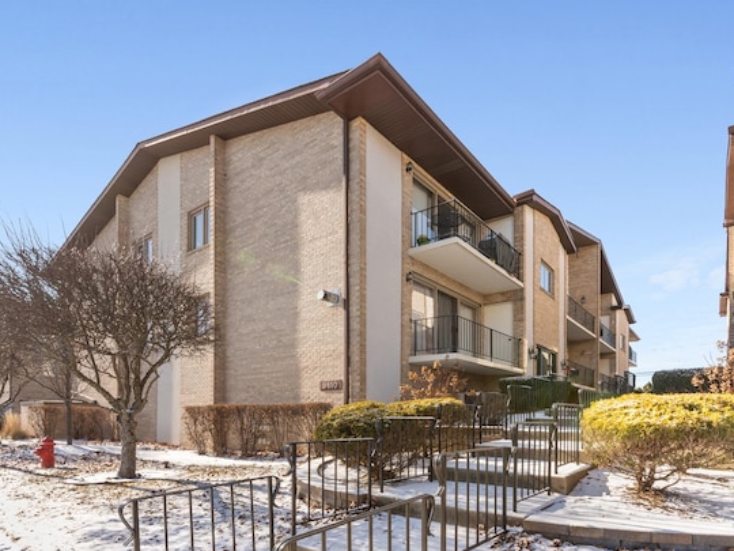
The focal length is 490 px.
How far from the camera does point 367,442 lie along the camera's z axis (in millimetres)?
6639

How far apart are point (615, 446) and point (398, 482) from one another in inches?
115

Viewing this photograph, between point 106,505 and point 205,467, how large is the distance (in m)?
3.18

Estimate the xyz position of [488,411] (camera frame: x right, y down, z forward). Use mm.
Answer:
(2635, 2931, 10444)

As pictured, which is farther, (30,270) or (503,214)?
(503,214)

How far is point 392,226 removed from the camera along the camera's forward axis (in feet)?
44.6

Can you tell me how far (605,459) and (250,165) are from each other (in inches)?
485

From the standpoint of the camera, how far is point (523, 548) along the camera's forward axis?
4.61 m

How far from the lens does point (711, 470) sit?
291 inches

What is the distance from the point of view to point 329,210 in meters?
12.8

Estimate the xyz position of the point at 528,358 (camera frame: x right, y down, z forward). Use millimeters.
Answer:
(5766, 2956, 17223)

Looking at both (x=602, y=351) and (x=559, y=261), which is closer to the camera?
(x=559, y=261)

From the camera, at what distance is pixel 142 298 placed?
35.0ft

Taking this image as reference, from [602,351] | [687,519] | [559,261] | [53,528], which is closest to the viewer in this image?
[687,519]

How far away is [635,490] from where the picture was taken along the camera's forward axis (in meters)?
6.09

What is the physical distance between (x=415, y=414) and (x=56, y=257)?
838 centimetres

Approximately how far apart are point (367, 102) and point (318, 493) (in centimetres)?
905

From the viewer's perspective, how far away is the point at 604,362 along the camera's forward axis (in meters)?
31.4

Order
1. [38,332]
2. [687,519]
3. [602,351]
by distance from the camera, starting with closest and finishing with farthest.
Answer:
1. [687,519]
2. [38,332]
3. [602,351]

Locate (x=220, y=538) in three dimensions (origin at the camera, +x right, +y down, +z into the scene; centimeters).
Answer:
(-171, 308, 585)

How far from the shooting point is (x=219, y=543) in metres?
5.66

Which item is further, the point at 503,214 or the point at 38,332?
the point at 503,214

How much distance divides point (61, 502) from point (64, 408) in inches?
542
